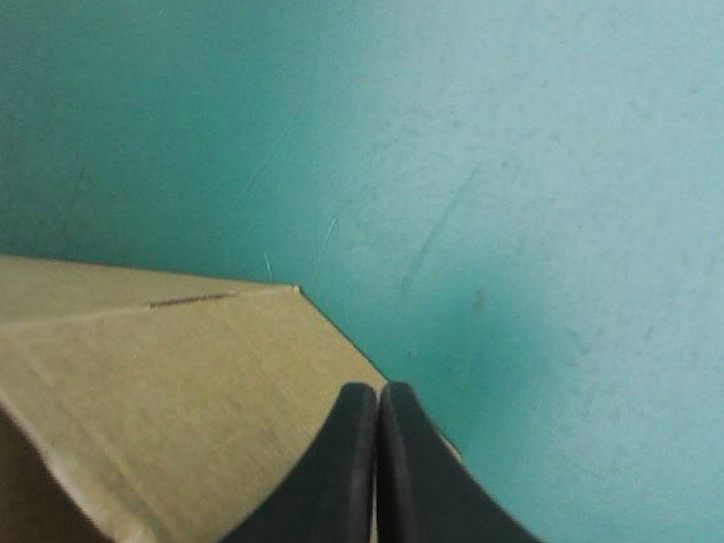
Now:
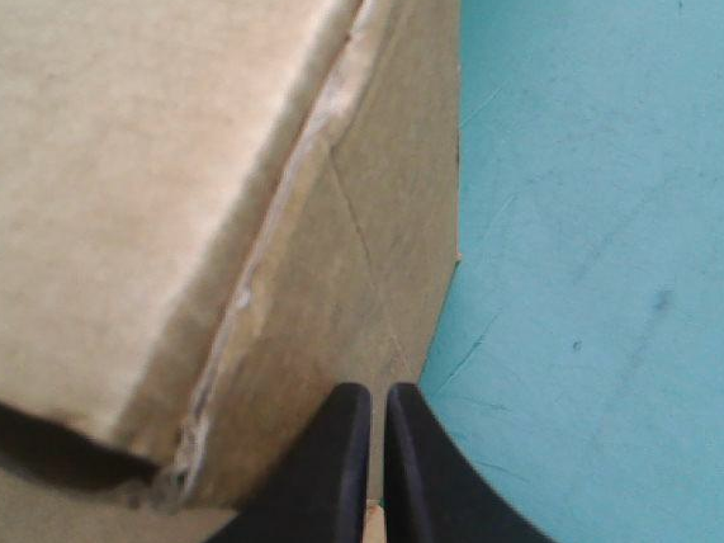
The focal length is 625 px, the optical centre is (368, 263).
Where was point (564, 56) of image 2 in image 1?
[359, 52]
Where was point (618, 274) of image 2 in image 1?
[438, 281]
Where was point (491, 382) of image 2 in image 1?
hidden
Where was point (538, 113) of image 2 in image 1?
[344, 125]
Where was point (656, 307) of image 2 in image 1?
[474, 307]
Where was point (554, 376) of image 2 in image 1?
hidden
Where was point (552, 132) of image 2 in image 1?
[360, 144]
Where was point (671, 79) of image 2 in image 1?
[466, 59]
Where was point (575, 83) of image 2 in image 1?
[374, 82]
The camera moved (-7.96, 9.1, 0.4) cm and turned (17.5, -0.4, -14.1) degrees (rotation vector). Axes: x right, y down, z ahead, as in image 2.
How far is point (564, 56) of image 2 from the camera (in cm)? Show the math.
Same point in image 1: (359, 52)
Lens distortion: small
With the camera's turn undone = (359, 52) rotated by (-17.5, 0.4, 14.1) degrees = (390, 253)
Disparity in y = 253 - 56 = 197 px
Pixels from centre = 253 - 263 = -10 px
Depth = (focal length · move down - pixels from centre · move ahead) / disparity = (625 · 9.1 - (-10) · 0.4) / 197 = (5687.5 - (-4)) / 197 = 5691.5 / 197 = 28.9 cm
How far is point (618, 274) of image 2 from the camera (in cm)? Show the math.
Same point in image 1: (438, 281)
Lens distortion: small
With the camera's turn undone = (438, 281) rotated by (-17.5, 0.4, 14.1) degrees = (415, 497)
Disparity in y = 497 - 274 = 223 px
Pixels from centre = 497 - 263 = 234 px
Depth = (focal length · move down - pixels from centre · move ahead) / disparity = (625 · 9.1 - 234 · 0.4) / 223 = (5687.5 - 93.6) / 223 = 5593.9 / 223 = 25.1 cm
